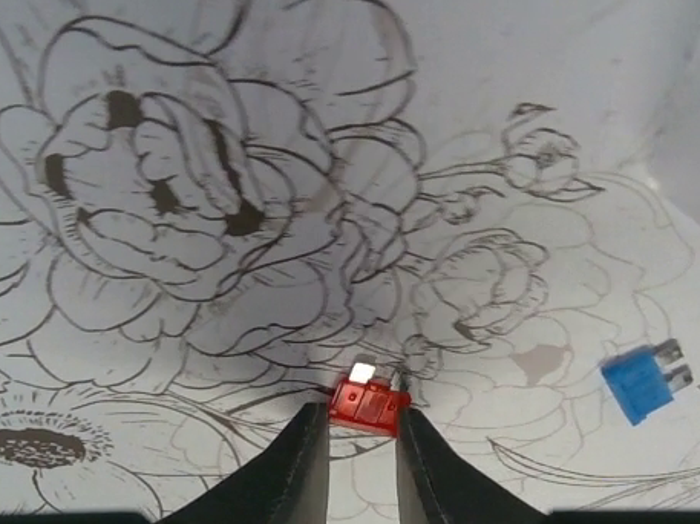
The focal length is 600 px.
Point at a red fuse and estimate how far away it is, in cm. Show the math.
Pixel: (366, 405)
Edge pixels: (358, 430), (380, 379)
Apparent size = sqrt((380 - 358)^2 + (430 - 379)^2) = 56 px
Real size: about 1.4 cm
Distance = focal length * real size / apparent size = 600 * 1.4 / 56 = 15.0 cm
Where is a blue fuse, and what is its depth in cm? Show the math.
Pixel: (642, 377)
Edge pixels: (616, 396), (682, 363)
Apparent size = sqrt((682 - 616)^2 + (396 - 363)^2) = 74 px
Real size: about 1.8 cm
Distance = focal length * real size / apparent size = 600 * 1.8 / 74 = 14.6 cm
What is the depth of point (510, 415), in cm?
15.7
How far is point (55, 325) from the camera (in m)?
0.133
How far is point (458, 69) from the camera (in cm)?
10.6
